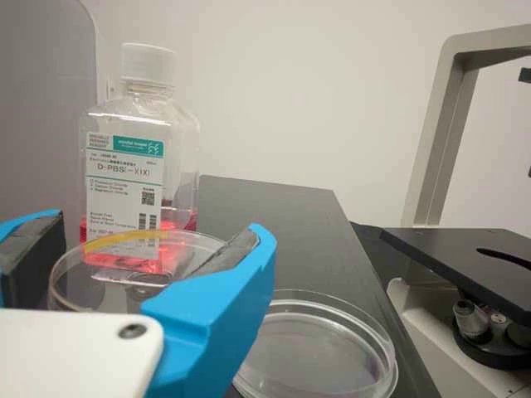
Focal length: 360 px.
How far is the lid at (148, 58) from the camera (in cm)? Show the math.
Physical size ≈ 2.5 cm
Opposite edges: (145, 82), (150, 45)
Apparent size = sqrt((150 - 145)^2 + (82 - 45)^2) = 37 px
Depth = focal length * physical size / apparent size = 360 * 2.5 / 37 = 24.3 cm
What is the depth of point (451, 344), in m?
0.34
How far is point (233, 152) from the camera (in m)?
1.06
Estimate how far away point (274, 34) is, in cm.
96.3
